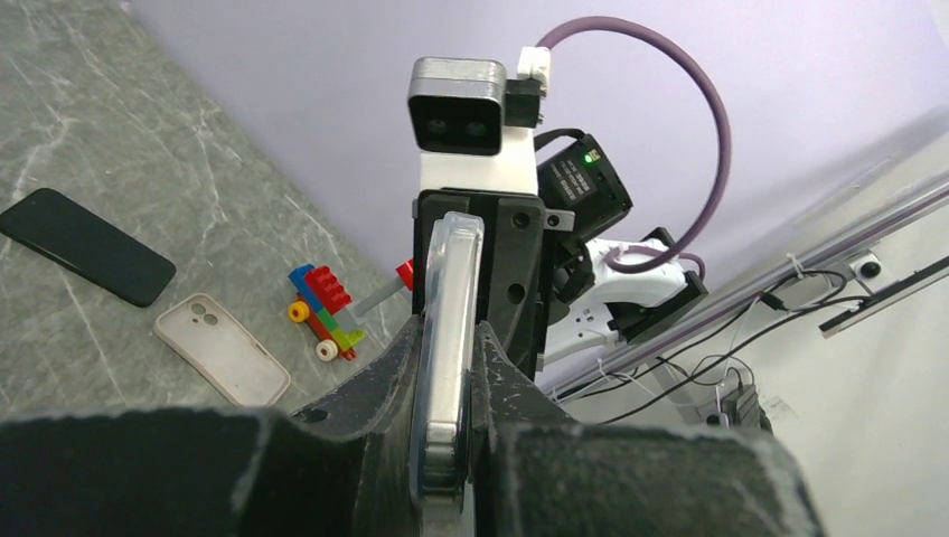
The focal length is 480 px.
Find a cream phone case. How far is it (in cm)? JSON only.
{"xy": [196, 327], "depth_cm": 53.9}
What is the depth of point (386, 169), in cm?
83.1
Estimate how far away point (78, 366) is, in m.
0.433
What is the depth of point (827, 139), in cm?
73.6
